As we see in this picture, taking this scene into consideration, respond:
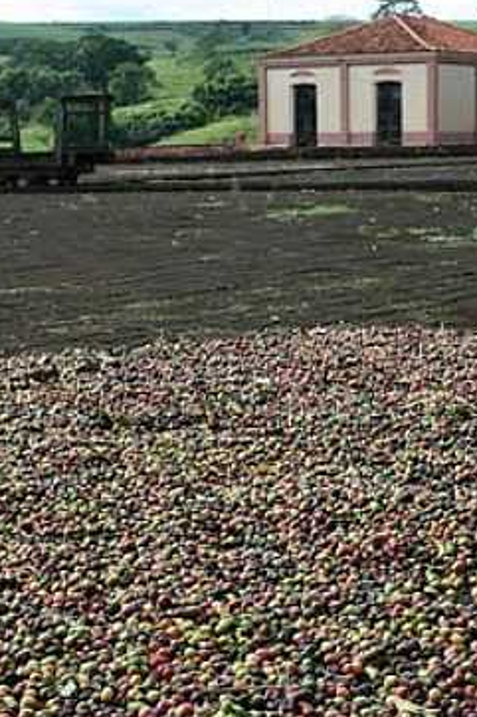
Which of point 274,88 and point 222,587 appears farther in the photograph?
point 274,88

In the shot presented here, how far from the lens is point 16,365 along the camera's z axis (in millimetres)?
9360

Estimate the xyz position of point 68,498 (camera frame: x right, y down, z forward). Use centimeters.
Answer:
(-69, 57, 620)

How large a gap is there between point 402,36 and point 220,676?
4882 centimetres

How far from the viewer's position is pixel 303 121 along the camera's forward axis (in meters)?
52.2

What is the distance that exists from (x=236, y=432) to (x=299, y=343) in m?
2.60

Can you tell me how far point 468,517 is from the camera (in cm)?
561

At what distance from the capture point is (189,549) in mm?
5472

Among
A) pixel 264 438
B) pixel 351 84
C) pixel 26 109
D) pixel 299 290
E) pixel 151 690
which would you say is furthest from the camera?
pixel 26 109

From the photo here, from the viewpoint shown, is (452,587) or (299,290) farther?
(299,290)

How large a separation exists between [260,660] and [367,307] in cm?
713

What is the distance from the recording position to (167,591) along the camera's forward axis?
507 cm

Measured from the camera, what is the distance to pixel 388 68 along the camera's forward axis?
50564mm

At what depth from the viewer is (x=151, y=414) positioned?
771 centimetres

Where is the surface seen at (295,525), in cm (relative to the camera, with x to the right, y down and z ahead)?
(21, 62, 568)

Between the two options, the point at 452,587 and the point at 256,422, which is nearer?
the point at 452,587

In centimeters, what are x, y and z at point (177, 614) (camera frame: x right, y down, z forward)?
(-20, 82, 487)

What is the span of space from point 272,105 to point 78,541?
4758 cm

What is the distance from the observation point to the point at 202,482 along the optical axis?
633 centimetres

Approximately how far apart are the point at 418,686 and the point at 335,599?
2.37 ft

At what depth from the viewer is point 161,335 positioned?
1041 centimetres

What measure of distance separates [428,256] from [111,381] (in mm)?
6438

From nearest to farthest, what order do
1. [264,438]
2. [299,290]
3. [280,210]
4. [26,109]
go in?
[264,438]
[299,290]
[280,210]
[26,109]
